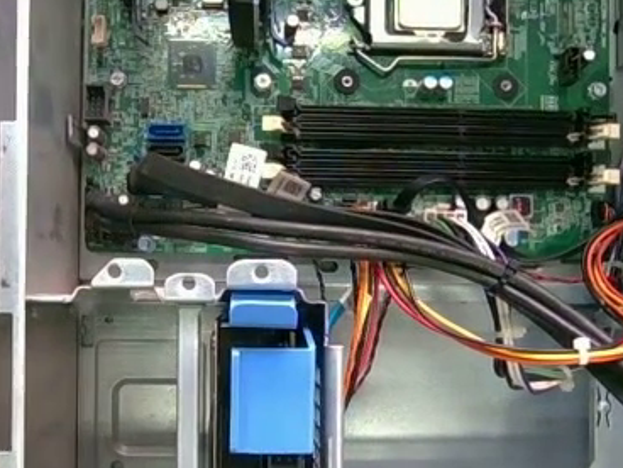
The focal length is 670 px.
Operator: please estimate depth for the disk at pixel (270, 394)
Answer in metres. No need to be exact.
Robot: about 0.16 metres
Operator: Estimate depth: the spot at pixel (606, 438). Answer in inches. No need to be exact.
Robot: about 11 inches
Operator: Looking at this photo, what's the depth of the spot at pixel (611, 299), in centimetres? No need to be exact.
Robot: about 27 centimetres
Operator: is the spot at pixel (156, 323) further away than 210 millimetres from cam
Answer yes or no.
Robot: yes
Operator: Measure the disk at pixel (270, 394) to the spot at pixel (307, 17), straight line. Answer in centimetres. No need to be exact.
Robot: about 21 centimetres
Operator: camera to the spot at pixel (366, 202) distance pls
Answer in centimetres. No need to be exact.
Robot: about 31 centimetres
